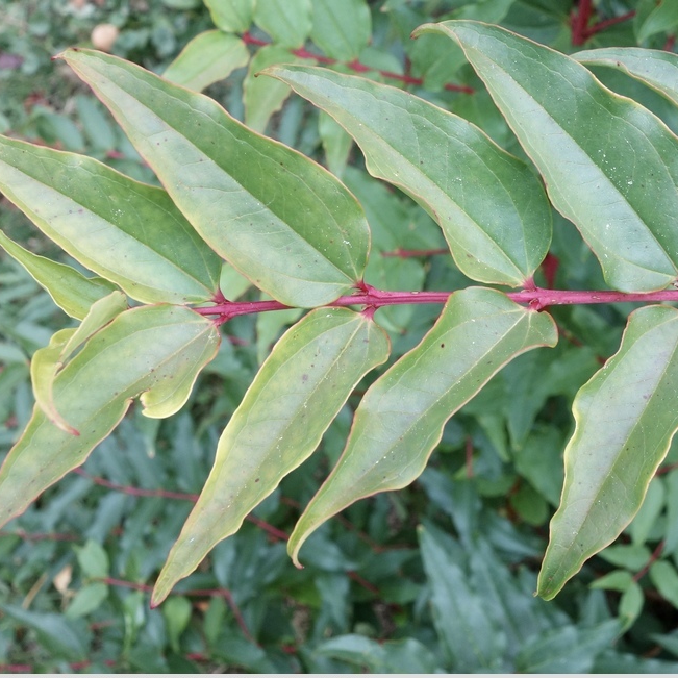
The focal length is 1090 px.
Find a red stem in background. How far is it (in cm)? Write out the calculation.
Pixel: (356, 65)
Endpoints: (242, 40), (473, 92)
Span in the image = √((473 − 242)² + (92 − 40)²) = 237 px
Real span ≈ 6.6 cm
Distance from the camera = focal length × real span ÷ span in the image = 1090 × 6.6 ÷ 237 = 30.4 cm
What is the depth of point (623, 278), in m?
0.220
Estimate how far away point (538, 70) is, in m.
0.212
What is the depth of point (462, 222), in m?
0.221
